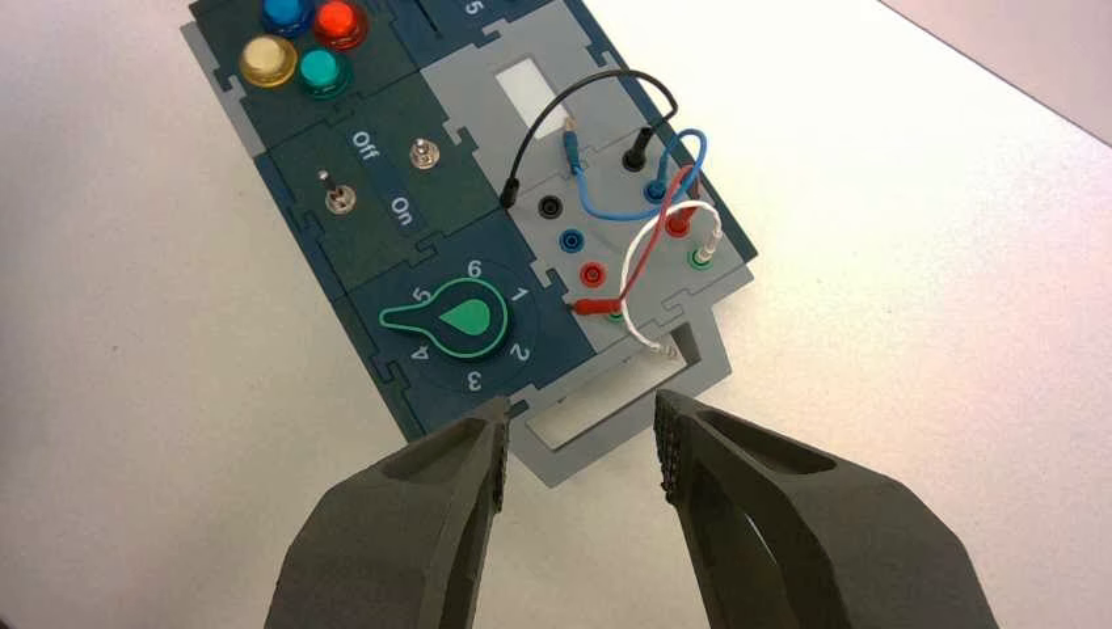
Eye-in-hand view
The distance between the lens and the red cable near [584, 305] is 0.29 metres.
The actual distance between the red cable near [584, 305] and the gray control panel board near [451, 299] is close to 0.07 metres.
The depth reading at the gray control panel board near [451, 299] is 0.28 metres.
